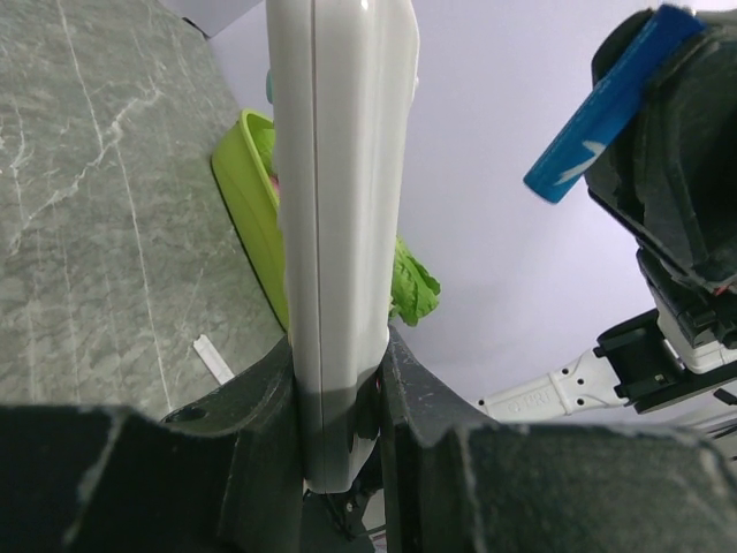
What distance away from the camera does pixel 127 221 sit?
16.44 inches

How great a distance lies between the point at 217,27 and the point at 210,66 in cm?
12.6

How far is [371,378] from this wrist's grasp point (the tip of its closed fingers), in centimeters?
4.6

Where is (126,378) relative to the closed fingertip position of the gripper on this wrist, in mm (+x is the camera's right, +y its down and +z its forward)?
(-177, 58, 191)

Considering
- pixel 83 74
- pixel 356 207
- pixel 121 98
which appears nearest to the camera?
pixel 356 207

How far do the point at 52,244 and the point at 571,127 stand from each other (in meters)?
0.37

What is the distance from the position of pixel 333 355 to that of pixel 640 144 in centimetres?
9.0

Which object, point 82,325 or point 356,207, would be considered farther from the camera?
point 82,325

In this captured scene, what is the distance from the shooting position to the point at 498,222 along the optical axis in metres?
0.79

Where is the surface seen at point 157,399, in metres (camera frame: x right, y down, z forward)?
(-0.167, 0.095, 0.357)

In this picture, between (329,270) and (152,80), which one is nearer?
(329,270)

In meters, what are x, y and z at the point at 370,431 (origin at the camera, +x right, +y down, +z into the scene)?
(0.001, 0.039, 0.115)

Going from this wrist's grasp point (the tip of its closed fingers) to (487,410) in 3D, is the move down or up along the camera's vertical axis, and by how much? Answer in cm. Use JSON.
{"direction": "down", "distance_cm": 13.3}

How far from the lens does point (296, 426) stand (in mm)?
104

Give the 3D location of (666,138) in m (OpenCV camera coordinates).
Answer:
(0.068, -0.032, 0.101)

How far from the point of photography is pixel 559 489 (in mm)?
31

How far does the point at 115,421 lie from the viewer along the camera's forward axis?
35mm

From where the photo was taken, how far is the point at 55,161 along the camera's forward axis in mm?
371

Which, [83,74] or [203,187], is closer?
[83,74]

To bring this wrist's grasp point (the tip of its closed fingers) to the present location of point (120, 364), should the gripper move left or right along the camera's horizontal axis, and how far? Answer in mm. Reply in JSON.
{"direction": "left", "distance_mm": 181}

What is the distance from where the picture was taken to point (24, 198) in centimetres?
32.9

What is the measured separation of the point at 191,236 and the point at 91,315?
18.1 centimetres

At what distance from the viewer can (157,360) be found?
14.82 inches

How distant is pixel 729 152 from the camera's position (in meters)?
0.12

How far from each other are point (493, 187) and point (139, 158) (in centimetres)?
55.6

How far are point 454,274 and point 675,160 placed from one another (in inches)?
28.25

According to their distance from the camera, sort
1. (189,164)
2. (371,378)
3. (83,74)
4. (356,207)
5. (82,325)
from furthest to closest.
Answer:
(189,164) → (83,74) → (82,325) → (371,378) → (356,207)
